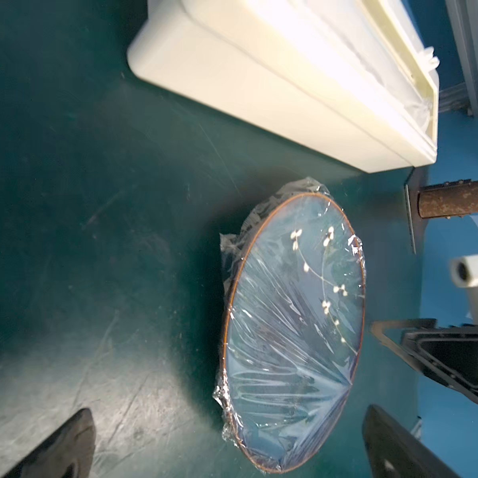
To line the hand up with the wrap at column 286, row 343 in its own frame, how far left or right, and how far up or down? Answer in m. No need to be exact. 0.05 right; 0.08 down
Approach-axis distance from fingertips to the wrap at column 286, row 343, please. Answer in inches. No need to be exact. 4
